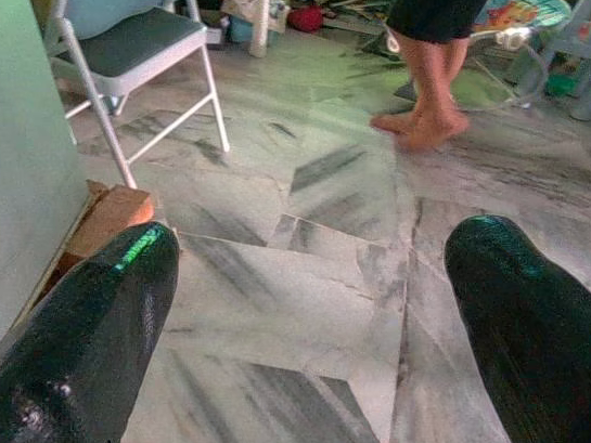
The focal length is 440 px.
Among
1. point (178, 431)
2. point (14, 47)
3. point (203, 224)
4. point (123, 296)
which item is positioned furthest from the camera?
point (203, 224)

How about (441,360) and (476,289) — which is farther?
(441,360)

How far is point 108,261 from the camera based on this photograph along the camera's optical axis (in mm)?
76

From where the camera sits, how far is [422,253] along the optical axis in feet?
3.818

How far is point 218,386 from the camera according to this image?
0.849 metres

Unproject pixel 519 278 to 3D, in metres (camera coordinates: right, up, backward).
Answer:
(0.039, -0.010, -0.078)

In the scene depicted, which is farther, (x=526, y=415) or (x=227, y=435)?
(x=227, y=435)

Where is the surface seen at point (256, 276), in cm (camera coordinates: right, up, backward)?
(-9.4, -13.2, -104.6)

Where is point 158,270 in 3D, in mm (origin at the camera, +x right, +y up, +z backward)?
(-28, -10, -89)

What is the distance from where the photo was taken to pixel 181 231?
112.3 cm

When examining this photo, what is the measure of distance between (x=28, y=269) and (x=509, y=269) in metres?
0.756

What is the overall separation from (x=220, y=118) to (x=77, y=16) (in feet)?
1.666

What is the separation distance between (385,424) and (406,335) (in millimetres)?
209

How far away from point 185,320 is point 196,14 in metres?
0.767

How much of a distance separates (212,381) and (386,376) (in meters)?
0.355

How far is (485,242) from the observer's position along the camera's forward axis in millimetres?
91

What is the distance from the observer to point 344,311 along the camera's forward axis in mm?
1006

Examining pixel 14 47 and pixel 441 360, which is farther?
pixel 441 360

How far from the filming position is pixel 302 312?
992 mm

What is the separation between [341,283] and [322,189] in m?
0.347

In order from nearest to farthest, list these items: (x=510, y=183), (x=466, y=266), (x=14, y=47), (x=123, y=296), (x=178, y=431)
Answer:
(x=123, y=296), (x=466, y=266), (x=14, y=47), (x=178, y=431), (x=510, y=183)

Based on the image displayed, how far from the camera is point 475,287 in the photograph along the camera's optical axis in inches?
3.59

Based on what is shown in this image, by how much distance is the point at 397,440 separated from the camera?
82.2cm
